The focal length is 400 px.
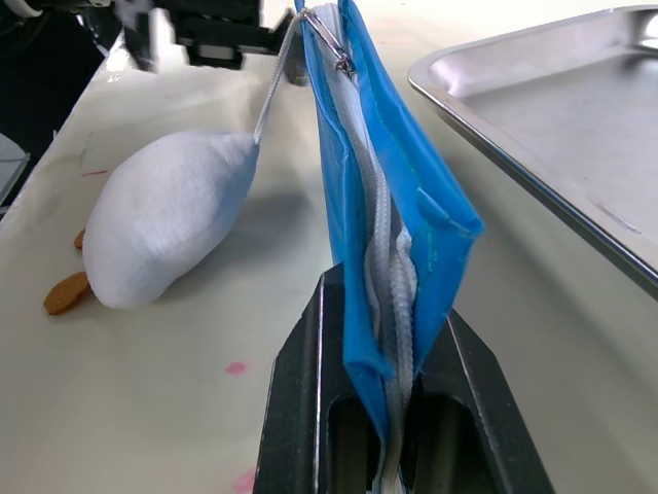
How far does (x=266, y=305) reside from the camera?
0.152 meters

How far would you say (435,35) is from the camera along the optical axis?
359 millimetres

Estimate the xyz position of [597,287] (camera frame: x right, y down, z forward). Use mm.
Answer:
(92, 15, 137)

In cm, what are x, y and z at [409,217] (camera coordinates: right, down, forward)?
(1.4, -0.5, 7.2)

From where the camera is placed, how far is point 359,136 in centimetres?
9.7

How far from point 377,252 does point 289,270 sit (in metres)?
0.093

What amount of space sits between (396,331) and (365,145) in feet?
0.152

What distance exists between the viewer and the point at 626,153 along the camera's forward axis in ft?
0.638

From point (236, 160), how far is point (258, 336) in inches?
2.65

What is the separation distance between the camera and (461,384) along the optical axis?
60 millimetres

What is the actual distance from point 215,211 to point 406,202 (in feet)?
0.304

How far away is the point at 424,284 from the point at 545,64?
0.896ft

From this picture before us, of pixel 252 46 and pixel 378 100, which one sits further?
pixel 252 46

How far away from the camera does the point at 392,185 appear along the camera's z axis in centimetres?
7.9

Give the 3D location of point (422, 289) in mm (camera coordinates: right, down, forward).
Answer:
(15, 8, 66)

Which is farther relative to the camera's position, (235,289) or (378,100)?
(235,289)

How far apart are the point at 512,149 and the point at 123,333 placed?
0.179 metres

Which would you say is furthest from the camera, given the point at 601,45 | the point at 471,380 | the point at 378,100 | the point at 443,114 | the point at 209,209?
the point at 601,45

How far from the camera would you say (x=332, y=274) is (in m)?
0.078

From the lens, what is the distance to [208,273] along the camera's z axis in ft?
0.552

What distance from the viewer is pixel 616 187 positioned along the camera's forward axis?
176mm

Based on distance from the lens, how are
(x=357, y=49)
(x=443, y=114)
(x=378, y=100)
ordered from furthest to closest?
(x=443, y=114), (x=357, y=49), (x=378, y=100)

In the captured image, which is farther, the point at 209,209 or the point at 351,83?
the point at 209,209
